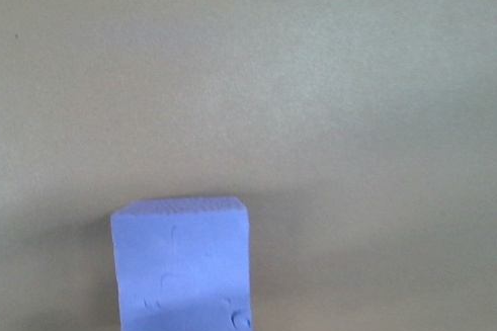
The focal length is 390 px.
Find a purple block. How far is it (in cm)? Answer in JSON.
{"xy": [179, 248], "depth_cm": 16.6}
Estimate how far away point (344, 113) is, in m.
0.212
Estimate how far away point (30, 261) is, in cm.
22.5
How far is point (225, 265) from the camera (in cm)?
16.8
